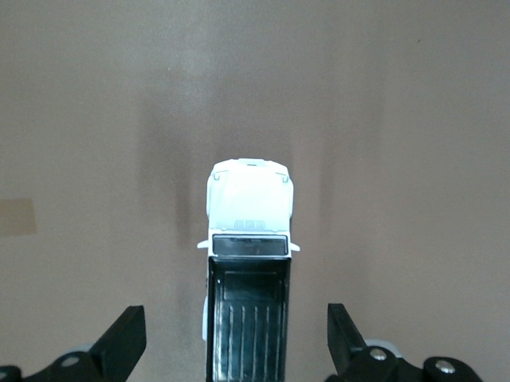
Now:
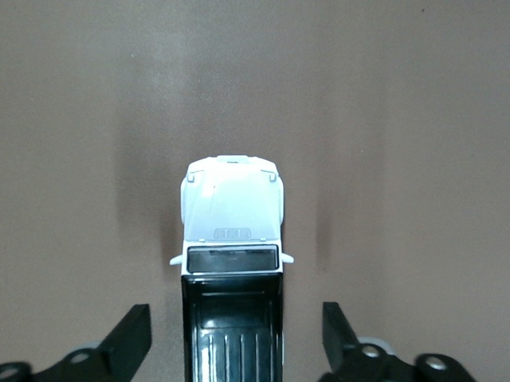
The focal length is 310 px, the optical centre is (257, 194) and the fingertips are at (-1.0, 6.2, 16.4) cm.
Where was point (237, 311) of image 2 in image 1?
[253, 287]
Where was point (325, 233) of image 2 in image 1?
[325, 224]
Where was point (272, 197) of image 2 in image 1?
[283, 196]
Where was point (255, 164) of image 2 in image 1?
[270, 167]
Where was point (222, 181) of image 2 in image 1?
[243, 180]
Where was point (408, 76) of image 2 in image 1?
[404, 96]
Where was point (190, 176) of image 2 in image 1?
[216, 175]
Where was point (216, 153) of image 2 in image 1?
[236, 155]
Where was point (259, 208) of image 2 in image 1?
[272, 205]
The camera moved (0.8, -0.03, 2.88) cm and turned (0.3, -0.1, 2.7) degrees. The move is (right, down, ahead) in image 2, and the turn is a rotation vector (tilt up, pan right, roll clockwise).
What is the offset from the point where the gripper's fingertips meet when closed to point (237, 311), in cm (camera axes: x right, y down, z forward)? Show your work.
Match in image 1: (253, 287)
Lens distortion: small
With the camera's turn undone = (253, 287) rotated by (-0.3, 0.1, -2.7) degrees = (258, 289)
Parallax in y = 289 - 311 = -22 px
Pixels from centre = 289 - 194 = 95 px
Depth = (focal length · move down - pixels from centre · move ahead) / parallax = (310 · (-0.03) - 95 · 2.88) / (-22) = (-9.3 - 273.6) / (-22) = -282.9 / (-22) = 12.9 cm
Right of the camera = (x - centre x) · depth / focal length = (237 - 257) · 12.9 / 310 = -0.8 cm
Down from the camera = (y - centre y) · depth / focal length = (311 - 194) · 12.9 / 310 = 4.9 cm
Offset = (right, down, depth) - fingertips = (-0.8, 4.9, 12.9) - (-1.0, 6.2, 16.4) = (0.2, -1.3, -3.5) cm
Is that point where the fingertips would close? maybe
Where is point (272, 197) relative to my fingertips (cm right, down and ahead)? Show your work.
Match in image 1: (283, 196)
Lens distortion: small
With the camera's turn undone = (283, 196) rotated by (-0.3, 0.1, -2.7) degrees = (284, 196)
Parallax in x = 284 - 272 = 12 px
Pixels from centre = 284 - 257 = 27 px
Depth = (focal length · move right - pixels from centre · move ahead) / parallax = (310 · 0.8 - 27 · 2.88) / 12 = (248 - 77.76) / 12 = 170.24 / 12 = 14.2 cm
Right of the camera = (x - centre x) · depth / focal length = (272 - 257) · 14.2 / 310 = 0.7 cm
Down from the camera = (y - centre y) · depth / focal length = (197 - 194) · 14.2 / 310 = 0.1 cm
Offset = (right, down, depth) - fingertips = (0.7, 0.1, 14.2) - (-1.0, 6.2, 16.4) = (1.7, -6.1, -2.2) cm
Is that point where the fingertips would close? no
